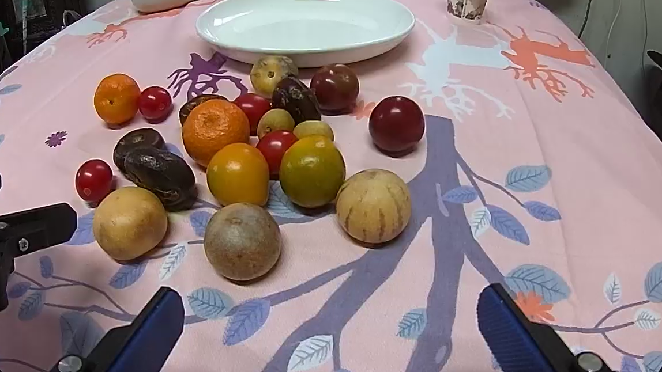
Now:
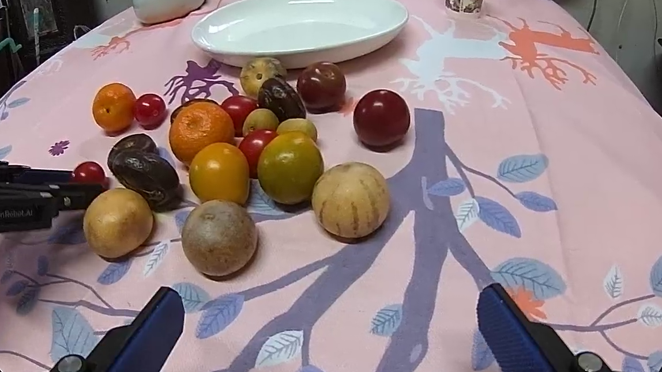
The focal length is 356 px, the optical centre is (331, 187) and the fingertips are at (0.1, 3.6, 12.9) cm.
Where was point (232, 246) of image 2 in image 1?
[261, 251]
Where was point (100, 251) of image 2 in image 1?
[112, 253]
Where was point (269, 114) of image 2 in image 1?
[285, 115]
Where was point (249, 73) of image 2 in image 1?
[260, 71]
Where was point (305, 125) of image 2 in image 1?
[322, 127]
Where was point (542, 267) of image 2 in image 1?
[549, 273]
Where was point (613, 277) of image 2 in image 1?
[612, 283]
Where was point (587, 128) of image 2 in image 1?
[586, 141]
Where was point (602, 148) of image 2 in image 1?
[600, 161]
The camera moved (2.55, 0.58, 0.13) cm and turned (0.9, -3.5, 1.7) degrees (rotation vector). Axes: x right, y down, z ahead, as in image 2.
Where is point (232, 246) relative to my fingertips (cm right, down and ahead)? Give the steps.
In image 1: (261, 251)
Lens distortion: small
Corrected for the turn = (261, 251) rotated by (-0.9, 3.5, -1.7) degrees = (285, 258)
Shift in x = 285 − 232 = 53 px
Pixels from centre = 285 − 331 = -46 px
Depth = (focal length × move right − pixels from centre × move ahead) ÷ shift = (356 × 2.55 − (-46) × 0.13) ÷ 53 = (907.8 − (-5.98)) ÷ 53 = 913.78 ÷ 53 = 17.2 cm
Right of the camera ≈ -5.0 cm
Down from the camera ≈ 2.9 cm
From the fingertips = (right, down, depth) − fingertips = (-5.0, 2.9, 17.2) − (0.1, 3.6, 12.9) = (-5.1, -0.7, 4.3) cm
Is that point where the fingertips would close? no
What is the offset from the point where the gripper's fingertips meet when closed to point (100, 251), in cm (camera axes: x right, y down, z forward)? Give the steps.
In image 1: (112, 253)
Lens distortion: too large to triangulate
Depth by eye ≈ 17.5 cm
Right of the camera ≈ -13.6 cm
Down from the camera ≈ 3.8 cm
From the fingertips = (right, down, depth) − fingertips = (-13.6, 3.8, 17.5) − (0.1, 3.6, 12.9) = (-13.7, 0.2, 4.6) cm
Is that point where the fingertips would close? no
